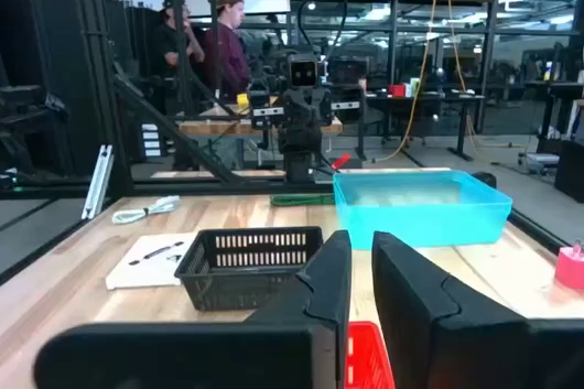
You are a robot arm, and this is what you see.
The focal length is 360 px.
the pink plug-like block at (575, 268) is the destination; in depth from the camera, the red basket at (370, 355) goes farther
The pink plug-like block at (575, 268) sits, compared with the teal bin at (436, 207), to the right in the photo.
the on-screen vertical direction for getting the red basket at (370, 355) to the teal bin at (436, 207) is up
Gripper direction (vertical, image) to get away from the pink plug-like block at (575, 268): up.
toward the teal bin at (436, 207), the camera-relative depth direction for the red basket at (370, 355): farther
